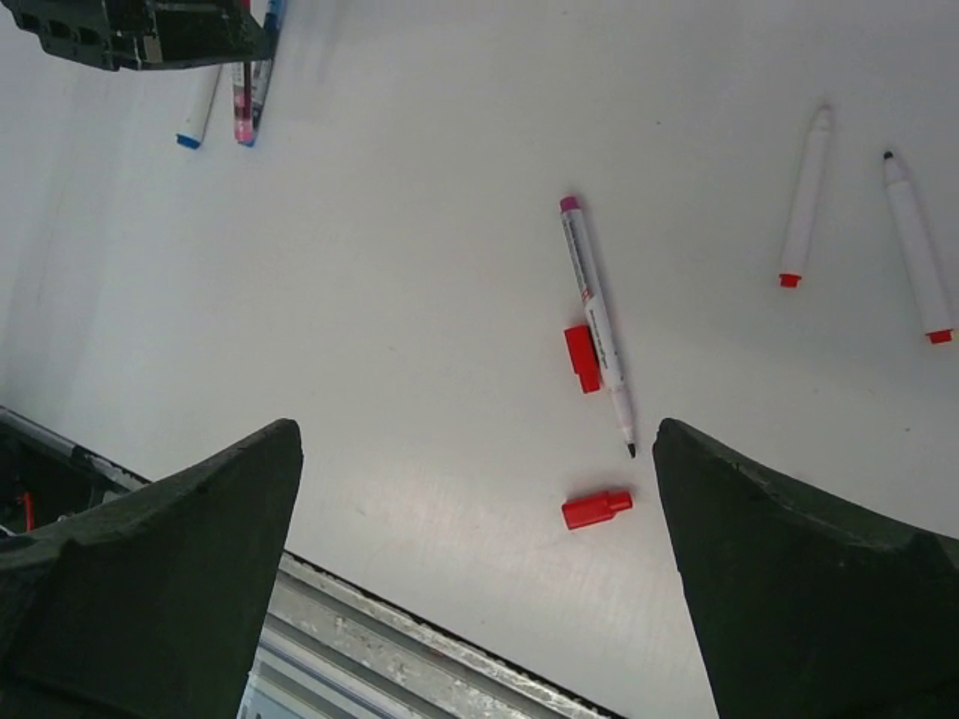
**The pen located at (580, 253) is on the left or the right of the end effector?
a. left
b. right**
b

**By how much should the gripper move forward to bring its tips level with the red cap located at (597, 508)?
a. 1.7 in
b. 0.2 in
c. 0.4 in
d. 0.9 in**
a

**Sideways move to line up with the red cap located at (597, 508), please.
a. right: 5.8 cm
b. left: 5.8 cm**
a

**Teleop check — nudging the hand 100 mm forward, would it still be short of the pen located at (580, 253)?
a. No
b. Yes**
b

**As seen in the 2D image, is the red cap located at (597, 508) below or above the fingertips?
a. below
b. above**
a

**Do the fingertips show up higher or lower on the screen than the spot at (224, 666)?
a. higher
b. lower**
a

